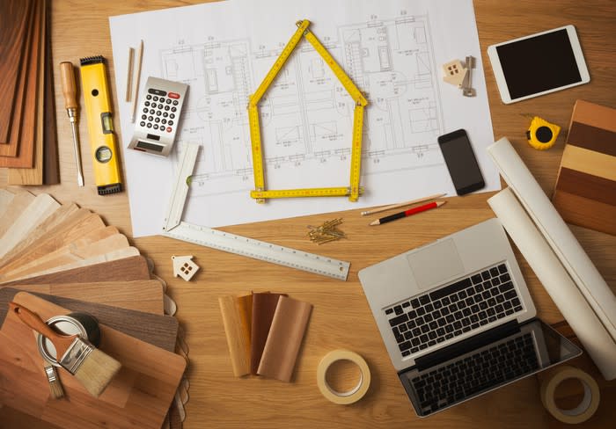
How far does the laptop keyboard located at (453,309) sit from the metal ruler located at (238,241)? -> 0.49 m.
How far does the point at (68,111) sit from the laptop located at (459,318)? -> 0.96 m.
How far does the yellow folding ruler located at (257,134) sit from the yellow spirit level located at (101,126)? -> 0.34 m.
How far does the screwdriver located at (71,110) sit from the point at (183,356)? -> 0.59 m.
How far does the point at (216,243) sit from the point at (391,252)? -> 0.38 m.
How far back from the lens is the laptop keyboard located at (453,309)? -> 1.54 m.
